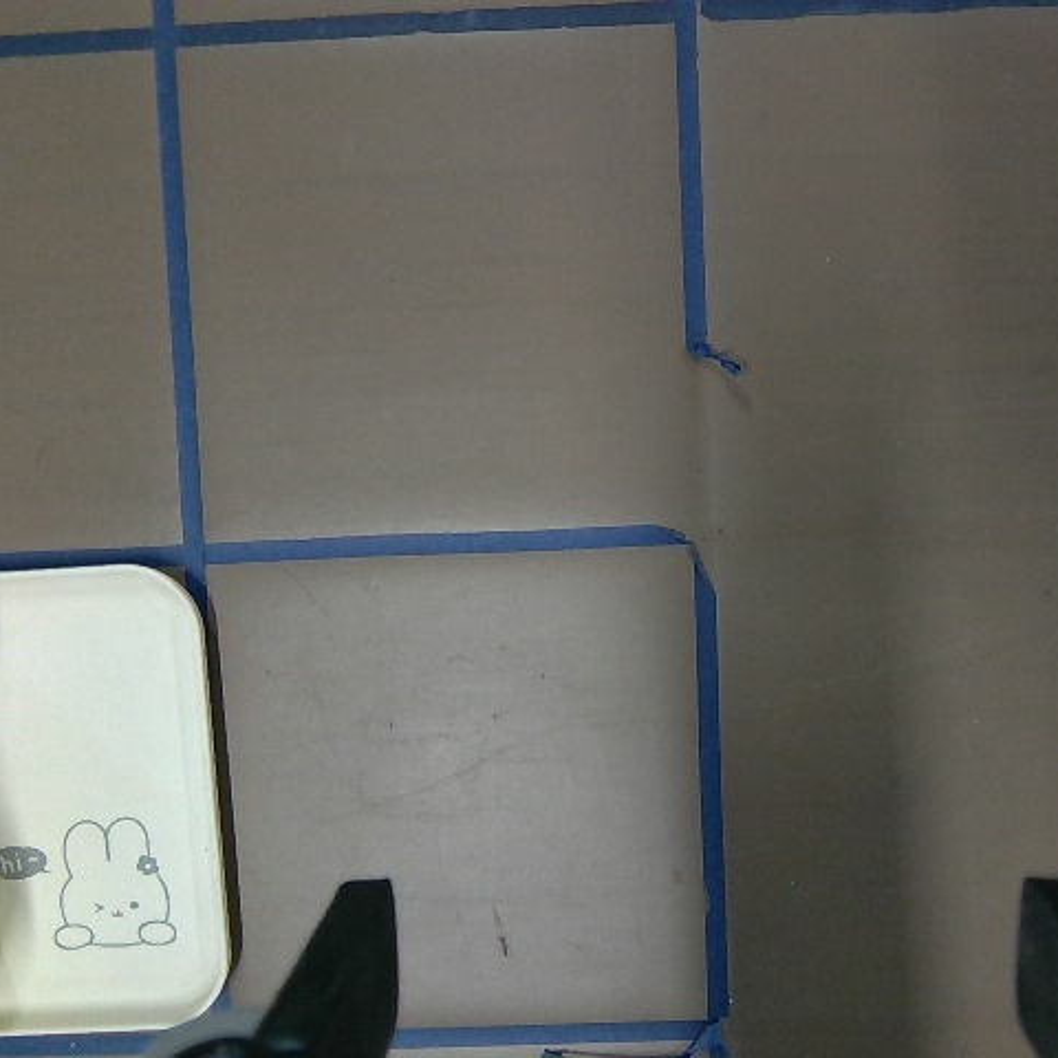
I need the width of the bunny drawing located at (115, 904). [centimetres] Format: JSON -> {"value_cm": 4.7}
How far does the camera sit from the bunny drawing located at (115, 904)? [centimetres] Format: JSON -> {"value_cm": 49.0}
